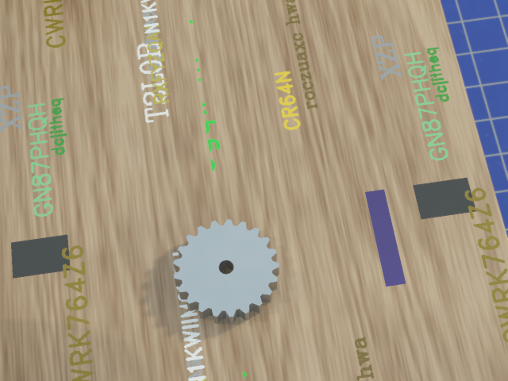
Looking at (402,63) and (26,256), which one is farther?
(402,63)

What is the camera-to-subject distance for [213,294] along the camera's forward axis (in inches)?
20.87

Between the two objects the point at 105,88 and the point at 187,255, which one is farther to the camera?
the point at 105,88

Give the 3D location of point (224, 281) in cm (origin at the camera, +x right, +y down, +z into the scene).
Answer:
(-1.5, 4.5, 53.3)

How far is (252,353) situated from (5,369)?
0.120 metres

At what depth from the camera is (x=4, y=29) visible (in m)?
0.618

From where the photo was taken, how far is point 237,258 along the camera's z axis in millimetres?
539

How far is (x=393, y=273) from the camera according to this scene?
1.787 ft

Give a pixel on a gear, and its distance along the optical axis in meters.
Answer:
[231,286], 0.532 meters

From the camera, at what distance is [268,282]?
1.747 ft

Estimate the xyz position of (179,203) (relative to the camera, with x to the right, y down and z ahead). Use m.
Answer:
(-0.039, 0.007, 0.565)

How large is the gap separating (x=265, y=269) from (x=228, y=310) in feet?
0.093

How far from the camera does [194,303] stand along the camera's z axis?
0.530m

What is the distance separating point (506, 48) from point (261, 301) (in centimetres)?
120.9

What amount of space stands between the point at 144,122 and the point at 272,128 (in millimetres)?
70

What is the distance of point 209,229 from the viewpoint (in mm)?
546

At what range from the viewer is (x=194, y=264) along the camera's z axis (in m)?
0.537
